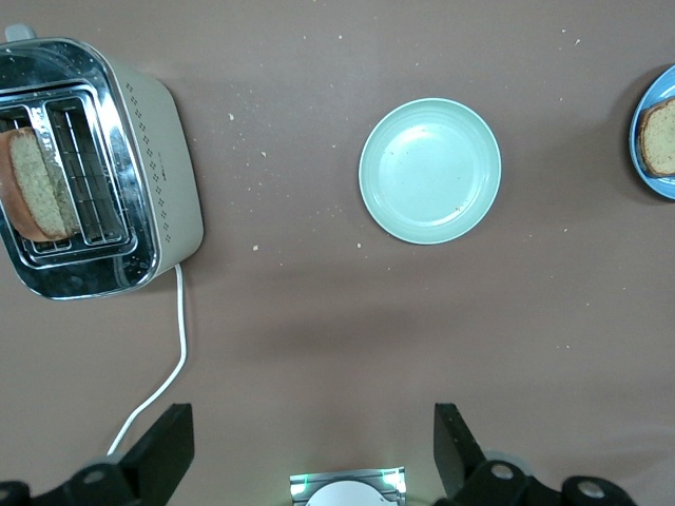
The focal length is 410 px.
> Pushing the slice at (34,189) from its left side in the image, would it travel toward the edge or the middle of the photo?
The middle.
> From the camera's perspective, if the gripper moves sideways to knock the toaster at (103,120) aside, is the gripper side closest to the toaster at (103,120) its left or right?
Left.
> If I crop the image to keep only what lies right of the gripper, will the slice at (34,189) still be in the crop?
No.
